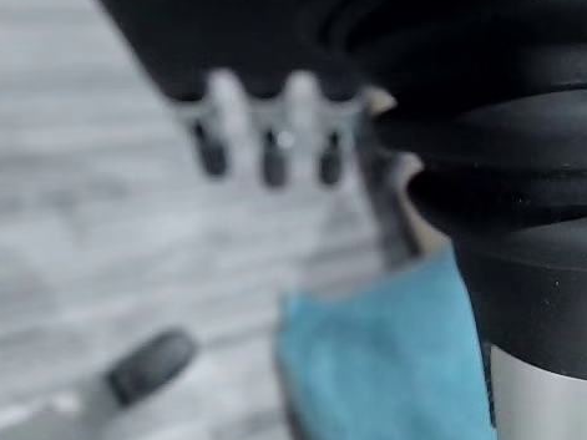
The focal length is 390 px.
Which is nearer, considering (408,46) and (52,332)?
(408,46)

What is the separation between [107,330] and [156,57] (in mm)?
589

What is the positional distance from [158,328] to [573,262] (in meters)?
0.609

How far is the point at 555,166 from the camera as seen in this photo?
63mm

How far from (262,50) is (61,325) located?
0.619m

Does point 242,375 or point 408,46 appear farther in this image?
point 242,375

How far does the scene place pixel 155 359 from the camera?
0.579 m

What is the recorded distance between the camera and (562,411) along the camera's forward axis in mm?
91

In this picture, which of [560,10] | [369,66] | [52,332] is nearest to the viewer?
[560,10]

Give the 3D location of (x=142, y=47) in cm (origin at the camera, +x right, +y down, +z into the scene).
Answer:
(-3.0, -3.4, 8.4)

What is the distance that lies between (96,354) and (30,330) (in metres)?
0.094

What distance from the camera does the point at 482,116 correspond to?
0.065m

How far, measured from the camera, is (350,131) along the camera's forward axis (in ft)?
0.487

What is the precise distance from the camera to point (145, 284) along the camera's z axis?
2.026ft

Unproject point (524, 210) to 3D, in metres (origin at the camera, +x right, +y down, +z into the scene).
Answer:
(0.044, -0.002, 0.072)

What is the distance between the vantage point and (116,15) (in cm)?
7.7

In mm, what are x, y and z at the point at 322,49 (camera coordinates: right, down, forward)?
(6, -35, 84)

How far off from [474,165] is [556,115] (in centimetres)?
1.7

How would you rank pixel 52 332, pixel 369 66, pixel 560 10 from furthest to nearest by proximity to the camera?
pixel 52 332 > pixel 369 66 > pixel 560 10

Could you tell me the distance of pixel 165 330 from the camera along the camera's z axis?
0.599m

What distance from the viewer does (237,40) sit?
82mm

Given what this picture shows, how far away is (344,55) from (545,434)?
106 millimetres

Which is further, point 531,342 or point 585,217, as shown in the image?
point 531,342
